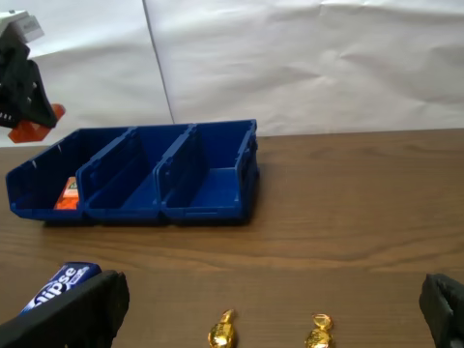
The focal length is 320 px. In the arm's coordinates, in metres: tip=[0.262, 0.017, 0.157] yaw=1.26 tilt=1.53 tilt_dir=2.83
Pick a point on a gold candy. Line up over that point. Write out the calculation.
Gold candy: pixel (222, 333)
Going straight down, the gripper lands: below the image
Offset right in the image ≈ -0.061 m
Offset up in the image ≈ 0.083 m
Image right, in the arm's axes = (cos(yaw), sin(yaw)) = (cos(1.26), sin(1.26)) = (0.306, 0.952)
Image up, in the arm's axes = (-sin(yaw), cos(yaw)) = (-0.952, 0.306)
Move = offset right * image right + offset up * image up = -0.061 * (0.306, 0.952) + 0.083 * (-0.952, 0.306) = (-0.098, -0.033) m
New position = tip + move = (0.262, 0.017) + (-0.098, -0.033) = (0.164, -0.016) m
Distance to move = sqrt((-0.098)^2 + (-0.033)^2) = 0.103 m
Already lined up (within 0.02 m)? 0.103 >= 0.02, so no
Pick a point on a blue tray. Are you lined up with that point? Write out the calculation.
Blue tray: pixel (159, 173)
Going straight down, the gripper lands: below the image
Offset right in the image ≈ -0.152 m
Offset up in the image ≈ 0.248 m
Image right, in the arm's axes = (cos(yaw), sin(yaw)) = (cos(1.26), sin(1.26)) = (0.306, 0.952)
Image up, in the arm's axes = (-sin(yaw), cos(yaw)) = (-0.952, 0.306)
Move = offset right * image right + offset up * image up = -0.152 * (0.306, 0.952) + 0.248 * (-0.952, 0.306) = (-0.283, -0.069) m
New position = tip + move = (0.262, 0.017) + (-0.283, -0.069) = (-0.021, -0.052) m
Distance to move = sqrt((-0.283)^2 + (-0.069)^2) = 0.291 m
Lined up (within 0.02 m)? 0.291 >= 0.02, so no
